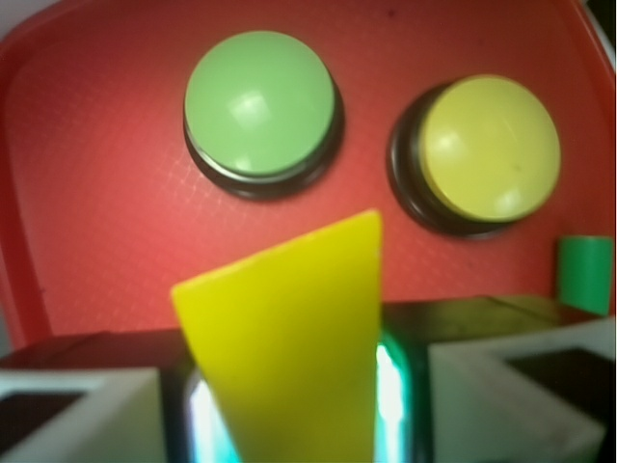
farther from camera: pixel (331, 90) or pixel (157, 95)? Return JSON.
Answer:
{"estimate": "pixel (157, 95)"}
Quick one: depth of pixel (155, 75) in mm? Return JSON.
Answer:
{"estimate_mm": 182}
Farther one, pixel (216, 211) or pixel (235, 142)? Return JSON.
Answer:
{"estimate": "pixel (216, 211)"}
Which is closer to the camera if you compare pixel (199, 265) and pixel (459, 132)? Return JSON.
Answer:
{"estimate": "pixel (459, 132)"}
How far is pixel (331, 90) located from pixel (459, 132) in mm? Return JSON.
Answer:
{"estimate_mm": 64}
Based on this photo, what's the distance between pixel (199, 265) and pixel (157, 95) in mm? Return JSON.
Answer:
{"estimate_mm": 103}
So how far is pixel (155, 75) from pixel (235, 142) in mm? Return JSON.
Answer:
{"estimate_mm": 83}
